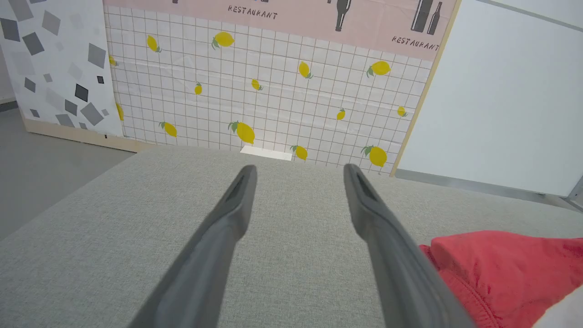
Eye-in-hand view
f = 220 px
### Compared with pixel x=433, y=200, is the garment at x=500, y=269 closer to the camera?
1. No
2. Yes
2

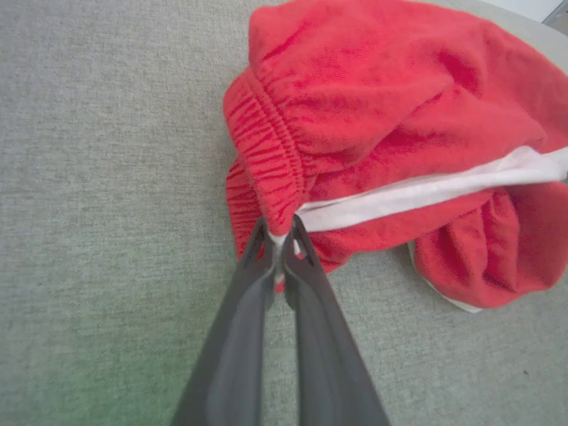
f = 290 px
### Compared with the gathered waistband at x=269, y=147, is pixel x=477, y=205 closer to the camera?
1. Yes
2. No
2

